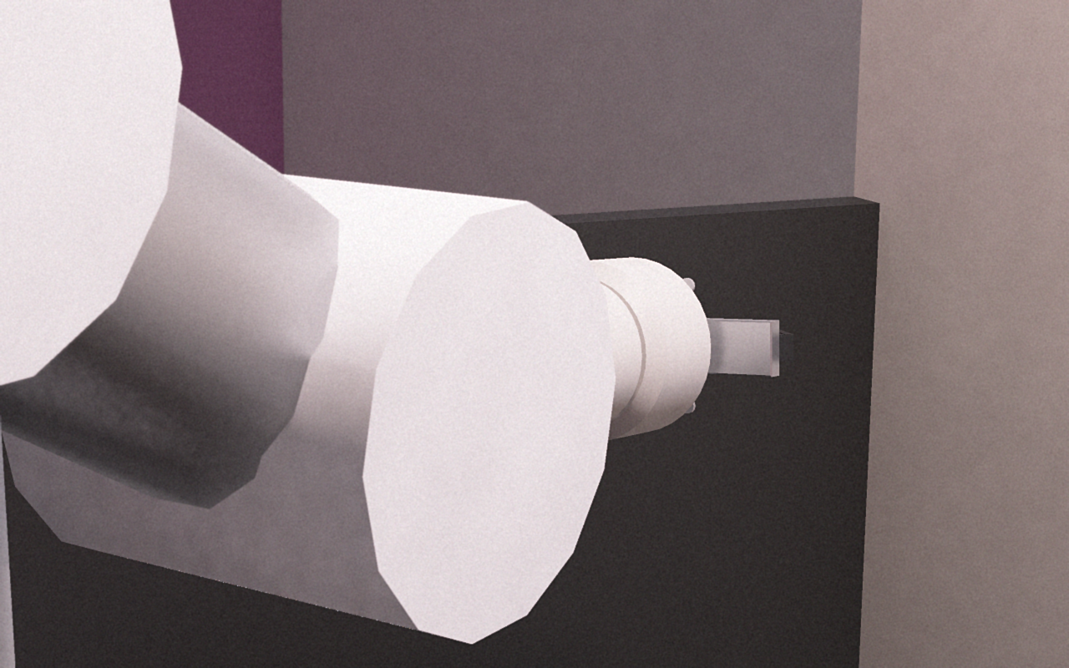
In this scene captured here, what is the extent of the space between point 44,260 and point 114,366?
0.190ft

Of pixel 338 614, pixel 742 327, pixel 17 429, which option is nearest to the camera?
pixel 17 429

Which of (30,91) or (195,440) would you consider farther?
(195,440)

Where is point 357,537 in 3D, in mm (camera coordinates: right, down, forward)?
(-40, 46, 479)

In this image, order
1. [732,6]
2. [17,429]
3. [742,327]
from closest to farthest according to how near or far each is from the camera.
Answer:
[17,429]
[742,327]
[732,6]

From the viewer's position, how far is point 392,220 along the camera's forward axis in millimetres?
499

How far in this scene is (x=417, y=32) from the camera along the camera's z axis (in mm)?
4213

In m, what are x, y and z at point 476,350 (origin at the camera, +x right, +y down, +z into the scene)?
(-0.014, 0.004, 0.501)

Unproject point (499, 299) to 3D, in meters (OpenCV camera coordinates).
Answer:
(-0.008, -0.008, 0.507)

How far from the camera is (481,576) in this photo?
0.515 metres

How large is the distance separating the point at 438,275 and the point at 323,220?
0.032m

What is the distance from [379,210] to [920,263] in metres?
0.415

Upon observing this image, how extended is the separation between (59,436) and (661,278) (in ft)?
0.830

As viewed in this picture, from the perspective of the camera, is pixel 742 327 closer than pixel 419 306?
No

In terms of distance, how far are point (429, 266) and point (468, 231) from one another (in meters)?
0.017

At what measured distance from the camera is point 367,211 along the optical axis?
0.505 m

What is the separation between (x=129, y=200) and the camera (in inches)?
15.82

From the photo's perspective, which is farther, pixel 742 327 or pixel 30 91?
pixel 742 327

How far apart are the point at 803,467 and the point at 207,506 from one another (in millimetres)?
447

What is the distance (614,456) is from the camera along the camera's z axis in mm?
866

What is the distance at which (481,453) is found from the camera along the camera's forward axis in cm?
50.8

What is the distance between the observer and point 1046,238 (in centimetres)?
79.6

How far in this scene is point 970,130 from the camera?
833 mm
